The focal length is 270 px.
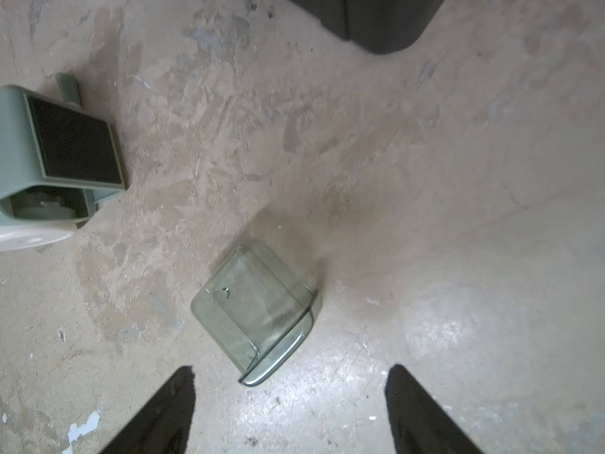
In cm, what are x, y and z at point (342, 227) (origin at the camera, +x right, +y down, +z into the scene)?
(2.2, 0.0, 15.3)

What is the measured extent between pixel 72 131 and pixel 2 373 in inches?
8.44

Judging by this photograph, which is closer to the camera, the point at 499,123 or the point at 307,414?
the point at 499,123

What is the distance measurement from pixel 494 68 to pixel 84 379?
31.8 cm

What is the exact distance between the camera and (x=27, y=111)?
0.126 metres

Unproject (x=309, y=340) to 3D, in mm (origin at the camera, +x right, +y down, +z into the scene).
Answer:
(3, 62, 160)

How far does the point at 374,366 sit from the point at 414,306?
3.9 centimetres

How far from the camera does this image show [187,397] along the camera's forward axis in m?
0.089

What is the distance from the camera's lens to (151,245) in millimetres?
178

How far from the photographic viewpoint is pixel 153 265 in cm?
17.8

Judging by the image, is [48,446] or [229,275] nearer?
[229,275]

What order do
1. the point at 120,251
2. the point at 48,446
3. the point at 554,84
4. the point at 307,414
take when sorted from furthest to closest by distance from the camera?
the point at 48,446, the point at 120,251, the point at 307,414, the point at 554,84

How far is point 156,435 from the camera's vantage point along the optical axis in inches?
2.65

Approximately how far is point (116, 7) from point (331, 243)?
204 mm

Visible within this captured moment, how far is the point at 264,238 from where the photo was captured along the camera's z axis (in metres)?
0.162

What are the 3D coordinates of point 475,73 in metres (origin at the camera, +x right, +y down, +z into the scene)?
(0.084, -0.070, 0.137)

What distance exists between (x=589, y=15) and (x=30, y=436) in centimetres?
43.8

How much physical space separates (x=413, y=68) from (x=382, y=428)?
182mm

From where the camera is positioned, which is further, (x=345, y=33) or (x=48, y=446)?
(x=48, y=446)

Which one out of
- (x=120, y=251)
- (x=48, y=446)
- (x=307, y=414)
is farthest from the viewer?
(x=48, y=446)

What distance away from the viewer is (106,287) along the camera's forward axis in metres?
0.187

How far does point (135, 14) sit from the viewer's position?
0.172 m

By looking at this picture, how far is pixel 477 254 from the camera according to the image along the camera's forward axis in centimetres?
14.1
